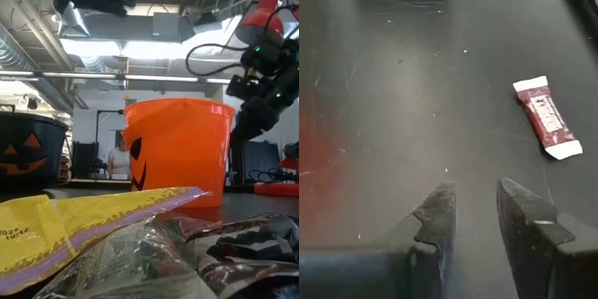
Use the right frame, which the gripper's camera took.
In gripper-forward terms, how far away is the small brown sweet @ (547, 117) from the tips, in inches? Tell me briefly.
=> 5.1 inches or so.
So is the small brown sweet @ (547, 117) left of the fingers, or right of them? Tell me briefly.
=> From what I can see, right.
